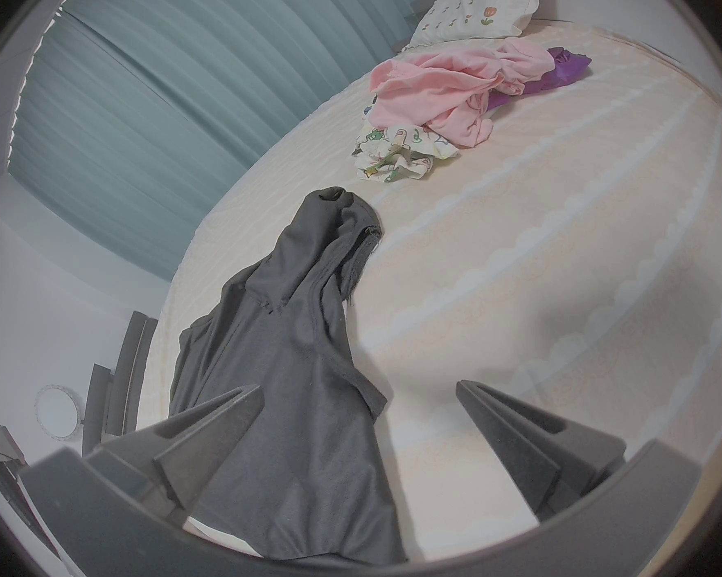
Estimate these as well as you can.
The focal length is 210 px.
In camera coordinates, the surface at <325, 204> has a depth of 22 cm.
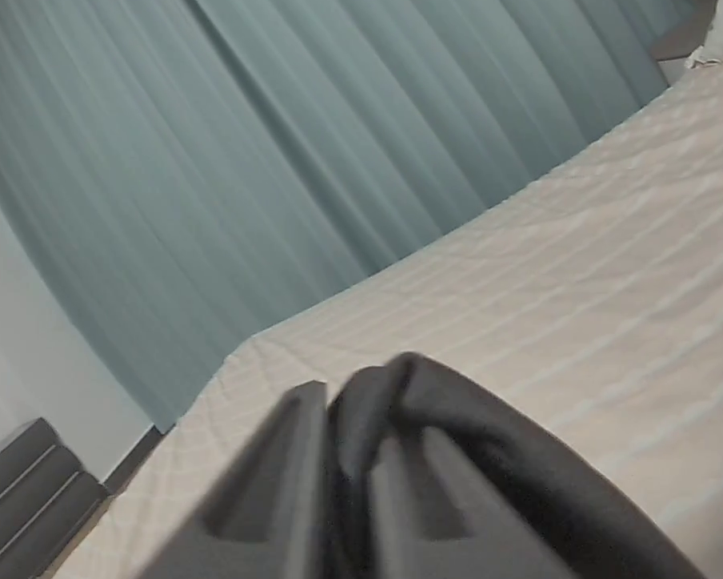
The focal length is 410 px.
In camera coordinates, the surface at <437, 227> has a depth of 147 cm.
